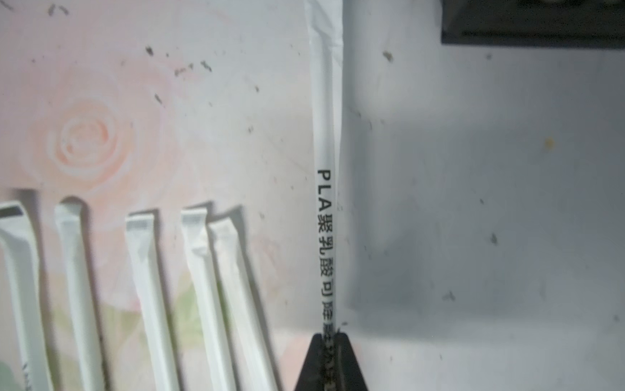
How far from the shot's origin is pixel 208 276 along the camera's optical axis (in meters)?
0.11

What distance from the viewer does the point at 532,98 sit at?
105 millimetres

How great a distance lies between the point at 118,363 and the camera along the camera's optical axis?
0.12 meters

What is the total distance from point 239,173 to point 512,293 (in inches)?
5.44

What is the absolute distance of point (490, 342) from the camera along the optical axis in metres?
0.11

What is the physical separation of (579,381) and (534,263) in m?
0.06

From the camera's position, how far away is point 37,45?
122 mm

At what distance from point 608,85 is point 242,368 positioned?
207 millimetres

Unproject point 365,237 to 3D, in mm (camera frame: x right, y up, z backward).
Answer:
(25, -19, -112)

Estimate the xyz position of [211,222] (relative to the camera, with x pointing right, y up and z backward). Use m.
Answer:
(-0.047, -0.012, -0.116)

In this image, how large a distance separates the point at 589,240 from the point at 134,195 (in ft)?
0.70

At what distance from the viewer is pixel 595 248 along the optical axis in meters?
0.10

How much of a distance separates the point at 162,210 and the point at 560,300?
0.19 meters

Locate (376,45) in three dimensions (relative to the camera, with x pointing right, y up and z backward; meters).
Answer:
(0.029, 0.062, -0.110)

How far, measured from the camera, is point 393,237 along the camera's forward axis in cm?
11.1

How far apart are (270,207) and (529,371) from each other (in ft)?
0.47

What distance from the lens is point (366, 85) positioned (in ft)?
0.36

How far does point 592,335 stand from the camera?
10.5 cm
